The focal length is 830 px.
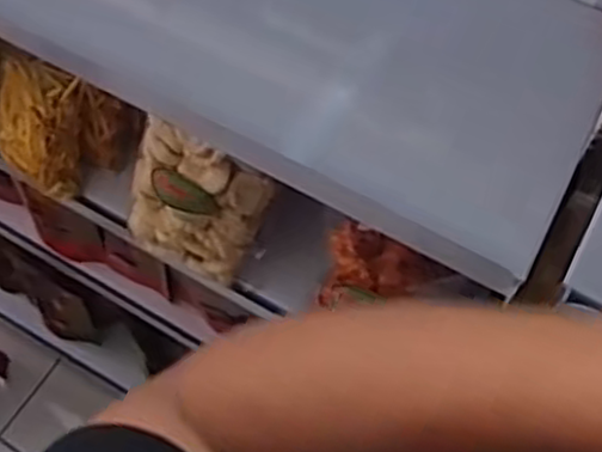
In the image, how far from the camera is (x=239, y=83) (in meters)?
1.626

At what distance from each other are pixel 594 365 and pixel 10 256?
1.519 m

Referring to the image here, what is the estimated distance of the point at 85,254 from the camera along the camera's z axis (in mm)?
1245

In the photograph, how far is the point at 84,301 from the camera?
146.1 centimetres

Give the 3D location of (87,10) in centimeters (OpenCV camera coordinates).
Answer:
(-40.7, -41.2, 152.9)

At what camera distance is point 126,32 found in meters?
1.576

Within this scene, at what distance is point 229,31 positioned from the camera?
1.545 meters

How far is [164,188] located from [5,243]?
89.8 cm

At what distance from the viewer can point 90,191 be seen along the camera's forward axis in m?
0.957

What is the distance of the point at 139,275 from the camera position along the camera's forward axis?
3.861ft

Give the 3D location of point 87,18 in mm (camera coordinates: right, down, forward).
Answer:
(-408, -397, 1534)

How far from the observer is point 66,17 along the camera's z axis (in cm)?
152.0

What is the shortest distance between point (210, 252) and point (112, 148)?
0.189 metres

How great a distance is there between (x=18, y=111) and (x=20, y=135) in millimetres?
30

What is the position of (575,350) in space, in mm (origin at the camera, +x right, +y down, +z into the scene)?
(76, 34, 238)

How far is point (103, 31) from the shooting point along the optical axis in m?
1.566
